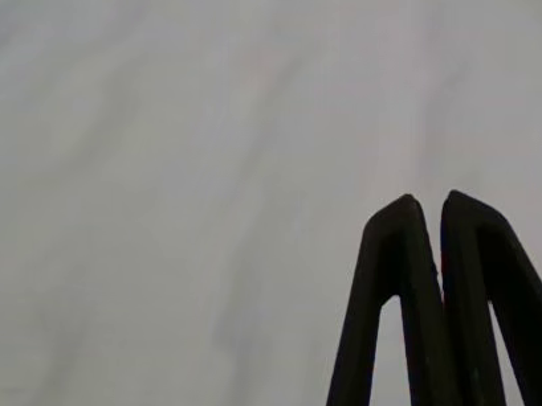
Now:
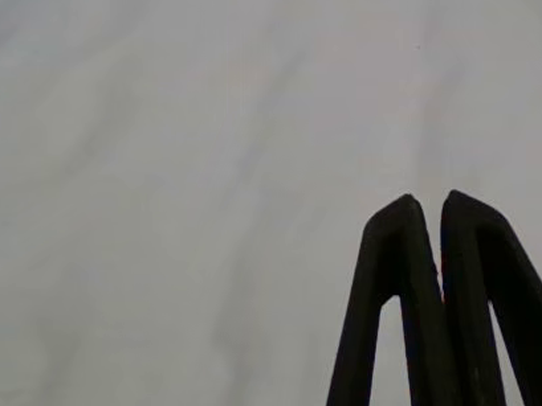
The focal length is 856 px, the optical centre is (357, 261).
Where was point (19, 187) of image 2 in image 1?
[22, 185]
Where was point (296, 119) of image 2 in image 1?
[298, 118]
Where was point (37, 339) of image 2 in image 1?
[40, 336]
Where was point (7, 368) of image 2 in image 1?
[10, 365]
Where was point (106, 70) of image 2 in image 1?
[109, 69]
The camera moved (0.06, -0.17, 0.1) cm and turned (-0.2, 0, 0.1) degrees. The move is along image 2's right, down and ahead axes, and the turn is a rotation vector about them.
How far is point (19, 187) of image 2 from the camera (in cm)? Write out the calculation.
In image 1: (22, 185)
Lens distortion: small
With the camera's turn undone = (22, 185) rotated by (0.2, 0, -0.1) degrees = (22, 183)
Disparity in y = 183 - 187 = -4 px, too small to triangulate
Estimated depth ≈ 33.6 cm
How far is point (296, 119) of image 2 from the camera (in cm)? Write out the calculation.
In image 1: (298, 118)
Lens distortion: small
With the camera's turn undone = (298, 118) rotated by (0.2, 0, -0.1) degrees = (298, 115)
Disparity in y = 115 - 119 = -4 px, too small to triangulate
Estimated depth ≈ 34.8 cm
